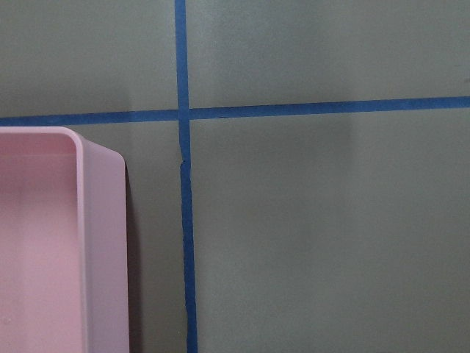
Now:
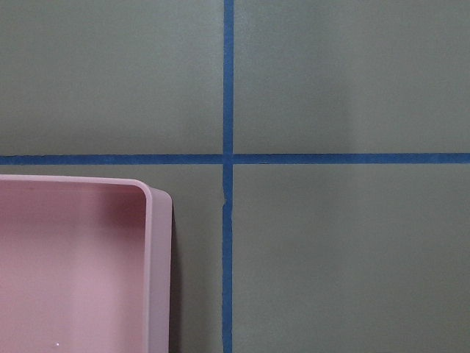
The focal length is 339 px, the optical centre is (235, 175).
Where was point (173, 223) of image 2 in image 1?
[128, 186]
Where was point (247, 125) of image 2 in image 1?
[203, 76]
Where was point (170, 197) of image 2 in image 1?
[121, 157]
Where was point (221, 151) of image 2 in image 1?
[176, 106]
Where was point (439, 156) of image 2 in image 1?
[410, 102]
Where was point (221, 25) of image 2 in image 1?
out of view
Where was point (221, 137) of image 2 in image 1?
[175, 91]
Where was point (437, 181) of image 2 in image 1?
[409, 129]
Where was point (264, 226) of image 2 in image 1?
[226, 185]
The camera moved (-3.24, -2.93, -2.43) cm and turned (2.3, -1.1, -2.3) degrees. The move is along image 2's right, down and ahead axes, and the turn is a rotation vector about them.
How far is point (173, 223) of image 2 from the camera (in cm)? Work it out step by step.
In image 1: (128, 186)
Lens distortion: small
Without the rotation = (128, 186) rotated by (-2.3, 1.1, 2.3) degrees = (134, 195)
Shift in x = 134 − 173 = -39 px
Pixels from centre = 134 − 235 = -101 px
Depth = (focal length × move right − pixels from centre × move ahead) / shift = (339 × (-3.24) − (-101) × (-2.43)) / (-39) = (-1098.36 − 245.43) / (-39) = -1343.79 / (-39) = 34.5 cm
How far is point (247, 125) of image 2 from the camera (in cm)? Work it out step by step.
In image 1: (203, 76)
Lens distortion: small
Without the rotation = (203, 76) rotated by (-2.3, 1.1, 2.3) degrees = (214, 90)
Shift in y = 90 − 125 = -35 px
Pixels from centre = 90 − 175 = -85 px
Depth = (focal length × move down − pixels from centre × move ahead) / shift = (339 × (-2.93) − (-85) × (-2.43)) / (-35) = (-993.27 − 206.55) / (-35) = -1199.82 / (-35) = 34.3 cm
